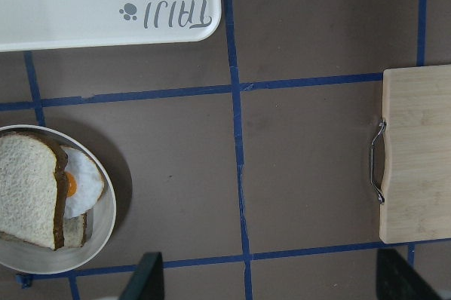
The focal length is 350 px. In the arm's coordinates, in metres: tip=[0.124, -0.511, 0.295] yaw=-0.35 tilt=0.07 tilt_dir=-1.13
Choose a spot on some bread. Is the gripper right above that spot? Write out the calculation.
Bread: pixel (32, 161)
Where the gripper would land: (239, 140)
Gap right in the image: about -0.241 m
Gap up in the image: about -0.009 m
Image right, in the arm's axes = (cos(yaw), sin(yaw)) = (cos(-0.35), sin(-0.35)) = (0.939, -0.343)
Image up, in the arm's axes = (-sin(yaw), cos(yaw)) = (0.343, 0.939)
Move = gap right * image right + gap up * image up = -0.241 * (0.939, -0.343) + (-0.009) * (0.343, 0.939) = (-0.229, 0.074) m
New position = tip + move = (0.124, -0.511) + (-0.229, 0.074) = (-0.105, -0.437) m
Distance to move = sqrt((-0.229)^2 + 0.074^2) = 0.241 m
Lined up (within 0.02 m)? 0.241 >= 0.02, so no
